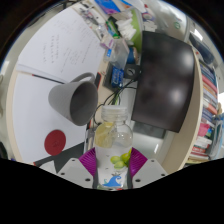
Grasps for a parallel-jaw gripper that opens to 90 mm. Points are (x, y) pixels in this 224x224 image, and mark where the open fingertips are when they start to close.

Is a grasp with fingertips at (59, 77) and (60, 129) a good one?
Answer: No

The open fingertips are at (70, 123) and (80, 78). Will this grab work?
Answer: Yes

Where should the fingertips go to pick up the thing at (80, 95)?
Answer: [[70, 123], [81, 79]]

